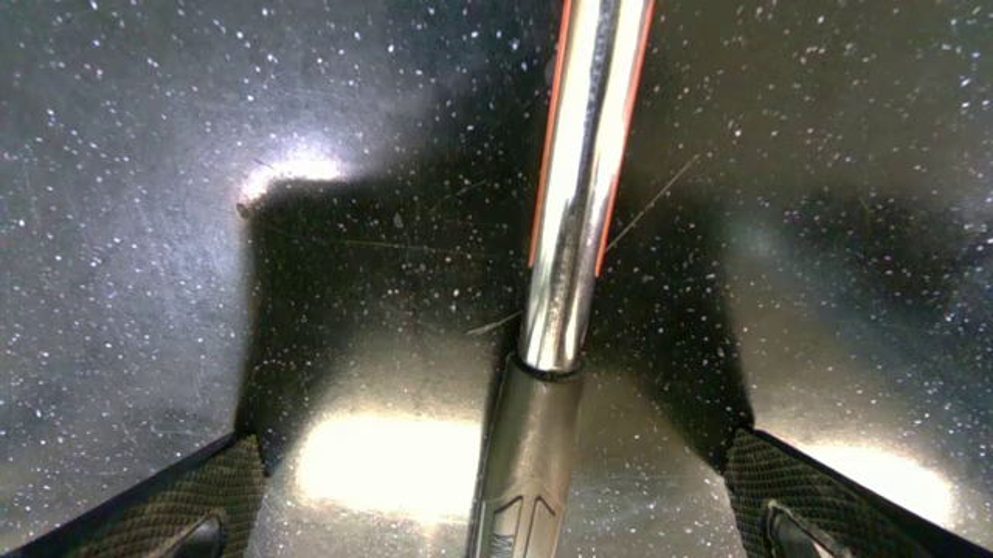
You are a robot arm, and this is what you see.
1. The chrome bar at (577,185) — how much sideways and how much up or down to line up? Don't guess: give 'can't see it' if it isn't shown.
right: 1.2cm, up: 5.2cm
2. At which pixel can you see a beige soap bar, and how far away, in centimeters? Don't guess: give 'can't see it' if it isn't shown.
can't see it
